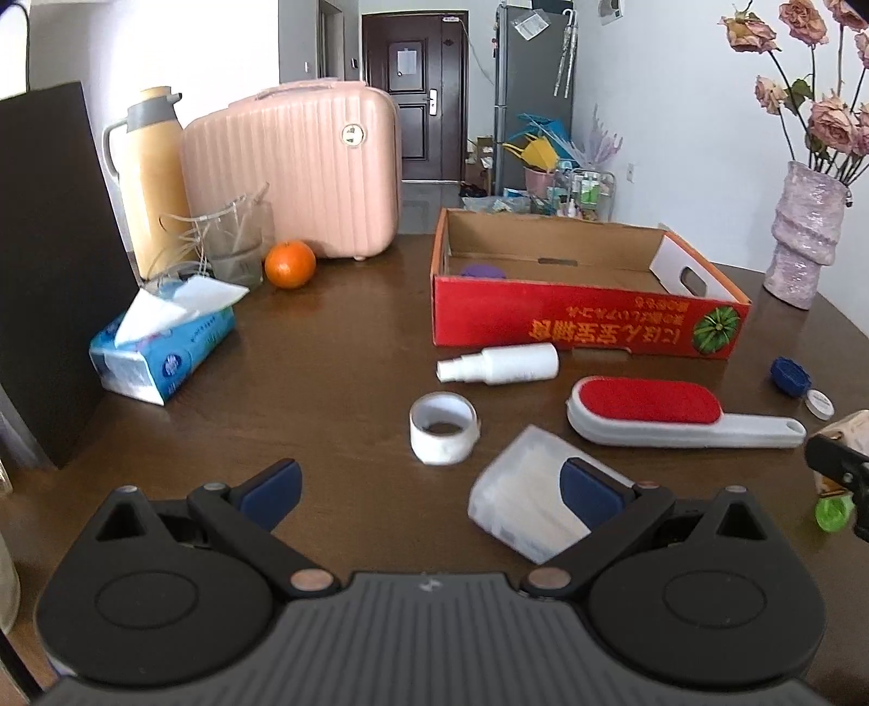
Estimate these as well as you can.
more distant of the red lint brush / the red cardboard box: The red cardboard box.
nearer the camera, the pink case or the white spray bottle: The white spray bottle.
real distance the thermos near [152, 180] to the tissue pack near [163, 348]: 13.9 inches.
the thermos depth (from camera): 17.9 inches.
estimated 3D distance, the red lint brush near [674, 416] to the pink case near [294, 169]: 19.1 inches.
the tissue pack distance from viewpoint: 11.6 inches.
